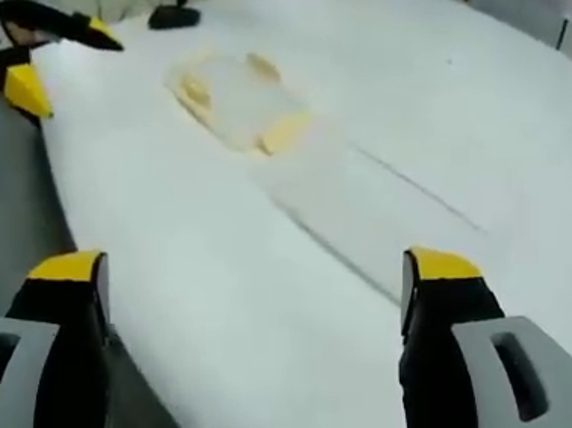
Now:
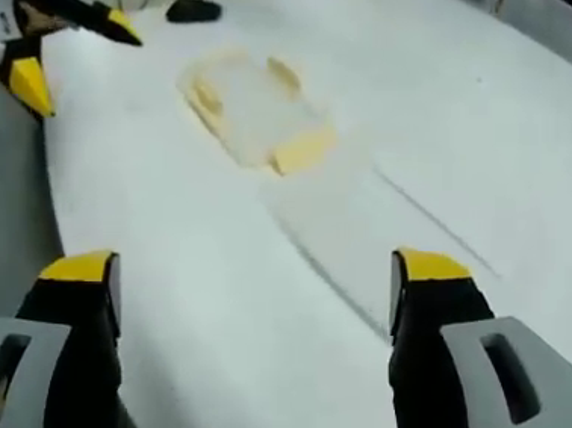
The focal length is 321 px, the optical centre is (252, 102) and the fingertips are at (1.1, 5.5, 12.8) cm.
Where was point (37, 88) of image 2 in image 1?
[33, 90]
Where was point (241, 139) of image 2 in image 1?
[229, 126]
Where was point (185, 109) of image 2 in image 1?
[174, 104]
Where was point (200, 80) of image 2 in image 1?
[189, 78]
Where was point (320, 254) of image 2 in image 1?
[315, 224]
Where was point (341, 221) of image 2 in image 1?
[331, 194]
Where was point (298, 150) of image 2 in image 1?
[283, 133]
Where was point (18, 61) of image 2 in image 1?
[13, 67]
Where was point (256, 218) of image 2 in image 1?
[251, 195]
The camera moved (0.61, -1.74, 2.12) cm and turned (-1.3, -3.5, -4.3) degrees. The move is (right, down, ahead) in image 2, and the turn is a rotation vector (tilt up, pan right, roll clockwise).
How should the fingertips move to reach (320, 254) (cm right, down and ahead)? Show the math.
Same point in image 1: (315, 224)
Lens distortion: too large to triangulate
Estimated depth: about 21.0 cm
Right of the camera: about 4.9 cm
Down from the camera: about 11.1 cm
Offset = (right, down, depth) - fingertips = (4.9, 11.1, 21.0) - (1.1, 5.5, 12.8) = (3.8, 5.6, 8.2) cm
Between the fingers? no
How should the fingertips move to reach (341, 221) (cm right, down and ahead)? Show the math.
Same point in image 1: (331, 194)
Lens distortion: too large to triangulate
Estimated depth: about 23.4 cm
Right of the camera: about 7.0 cm
Down from the camera: about 9.4 cm
Offset = (right, down, depth) - fingertips = (7.0, 9.4, 23.4) - (1.1, 5.5, 12.8) = (5.9, 3.9, 10.6) cm
Between the fingers? no
